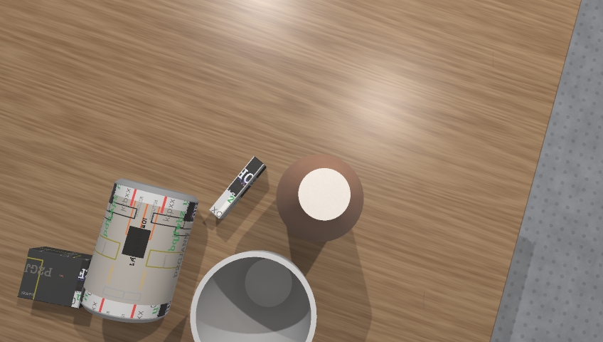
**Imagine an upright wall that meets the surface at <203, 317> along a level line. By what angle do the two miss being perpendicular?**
86°

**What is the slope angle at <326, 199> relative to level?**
0°

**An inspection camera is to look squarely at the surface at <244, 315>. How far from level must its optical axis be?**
8°

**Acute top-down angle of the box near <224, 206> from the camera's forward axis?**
37°

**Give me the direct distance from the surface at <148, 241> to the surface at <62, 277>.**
110 millimeters

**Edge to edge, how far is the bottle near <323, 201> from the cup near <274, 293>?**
18 millimeters

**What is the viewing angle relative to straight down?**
6°

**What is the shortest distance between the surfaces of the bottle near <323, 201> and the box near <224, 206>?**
28 millimeters

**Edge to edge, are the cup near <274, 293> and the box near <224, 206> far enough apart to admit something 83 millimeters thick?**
No

